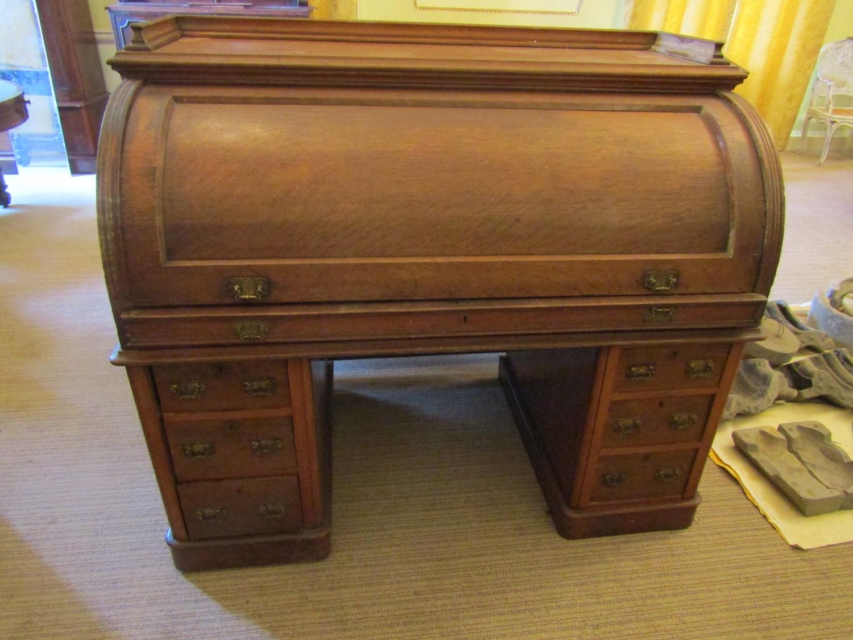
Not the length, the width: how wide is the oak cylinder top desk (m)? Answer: 1.40
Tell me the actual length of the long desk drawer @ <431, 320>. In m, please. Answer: 1.30
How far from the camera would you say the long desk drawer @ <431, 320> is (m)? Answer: 1.72
